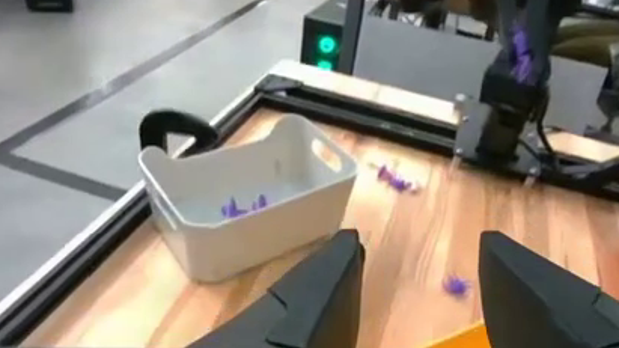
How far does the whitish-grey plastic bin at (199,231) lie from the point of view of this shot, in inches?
17.1

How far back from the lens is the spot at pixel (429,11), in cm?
36.2

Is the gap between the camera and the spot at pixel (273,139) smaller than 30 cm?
no

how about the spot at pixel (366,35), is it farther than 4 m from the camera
no

